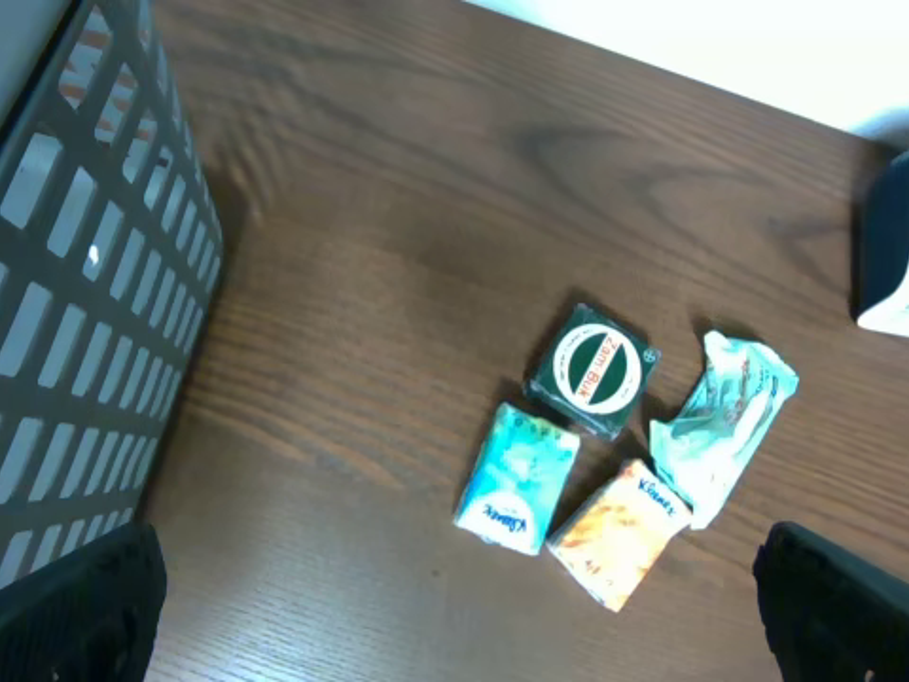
The vector from the soft green-and-white packet at (701, 446) to the grey basket at (36, 235) has a length of 33.8cm.
Measured end to end, the mint packet at (529, 451) is approximately 7.5cm.
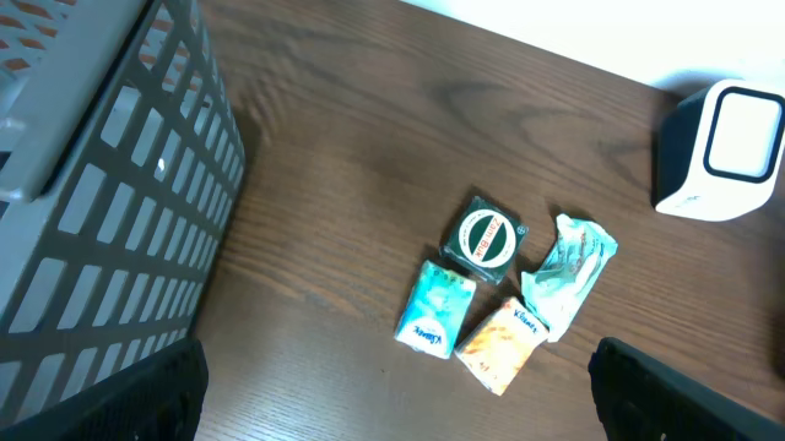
The vector from the yellow snack bag at (497, 348) to the soft green-and-white packet at (555, 288) has a length of 7.6cm.
Measured end to end, the yellow snack bag is approximately 7.5cm.
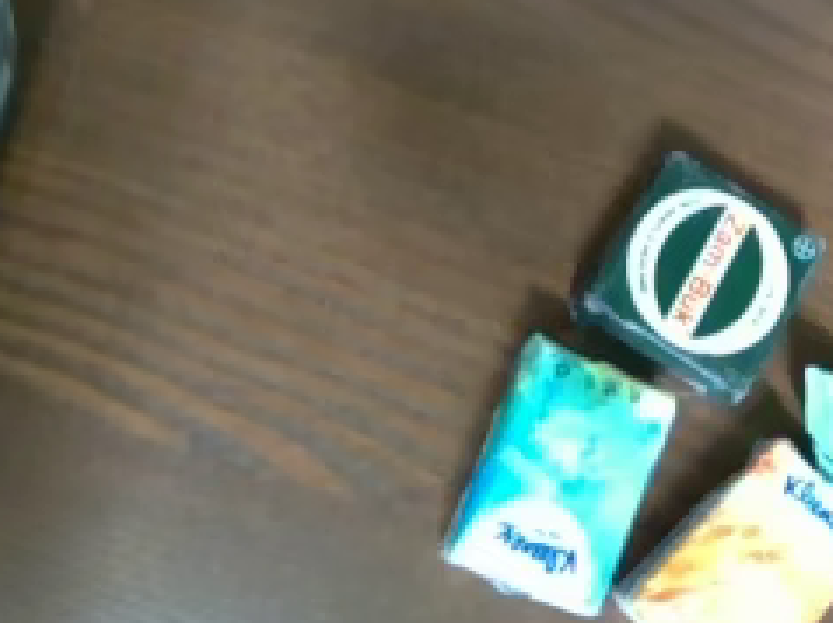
The vector from the mint packet at (582, 425) to the yellow snack bag at (736, 586) has a length of 6.8cm.
